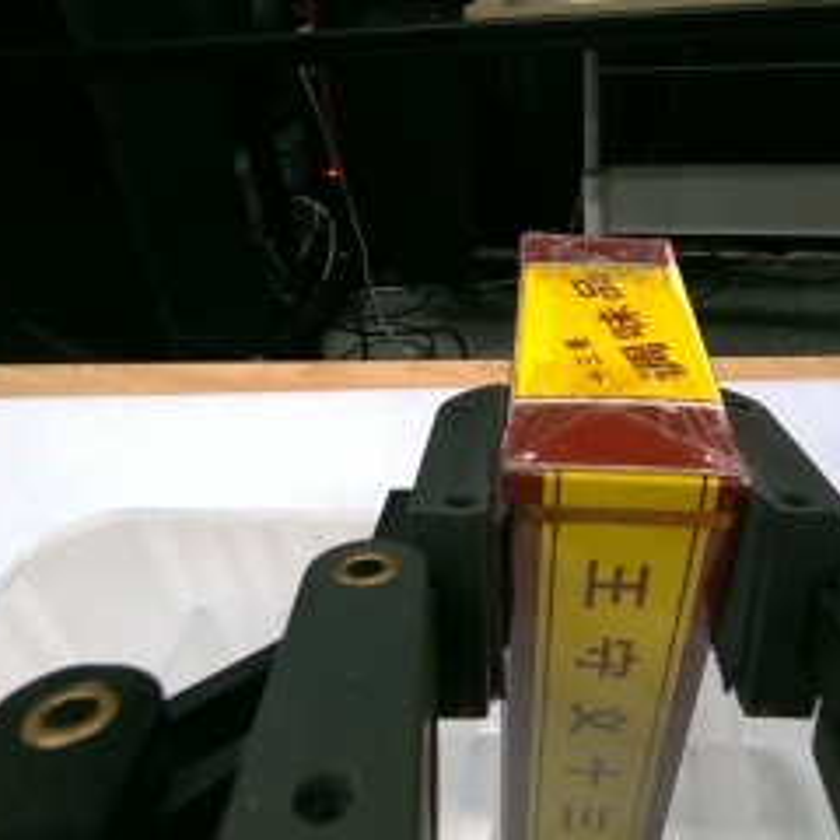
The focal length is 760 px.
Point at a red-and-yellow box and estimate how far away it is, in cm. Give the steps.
Position in the image: (624, 470)
Edges: (512, 537), (729, 537)
Apparent span = 729 - 512 = 217 px
Actual span ~ 2.3 cm
Depth = focal length * actual span / apparent span = 760 * 2.3 / 217 = 8.1 cm
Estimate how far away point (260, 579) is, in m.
0.227
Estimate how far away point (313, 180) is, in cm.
187.1
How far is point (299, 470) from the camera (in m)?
0.385
